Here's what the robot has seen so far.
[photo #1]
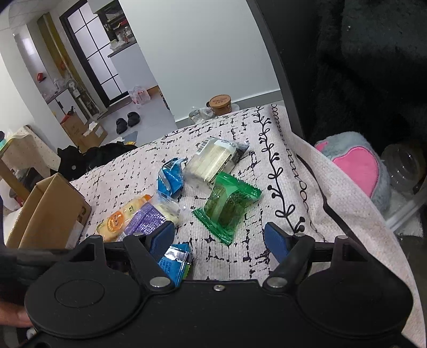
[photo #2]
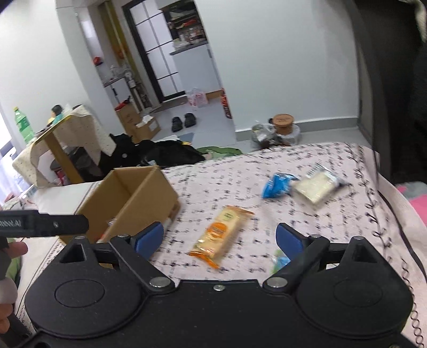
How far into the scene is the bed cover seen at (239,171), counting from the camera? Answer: 41.2 cm
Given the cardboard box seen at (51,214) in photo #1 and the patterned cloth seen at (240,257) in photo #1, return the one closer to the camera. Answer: the patterned cloth
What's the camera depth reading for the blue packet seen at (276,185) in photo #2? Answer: 30.5 cm
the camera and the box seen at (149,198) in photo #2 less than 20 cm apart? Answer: no
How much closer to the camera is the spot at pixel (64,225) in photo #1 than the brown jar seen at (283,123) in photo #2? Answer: 93.7 cm
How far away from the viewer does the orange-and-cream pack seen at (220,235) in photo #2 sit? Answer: 28.3 cm
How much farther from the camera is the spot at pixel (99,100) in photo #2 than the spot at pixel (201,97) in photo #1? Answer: 25.2 cm
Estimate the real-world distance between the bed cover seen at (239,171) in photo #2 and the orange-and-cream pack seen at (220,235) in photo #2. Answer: 16.6 cm
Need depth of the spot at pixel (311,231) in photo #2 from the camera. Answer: 24.7 cm
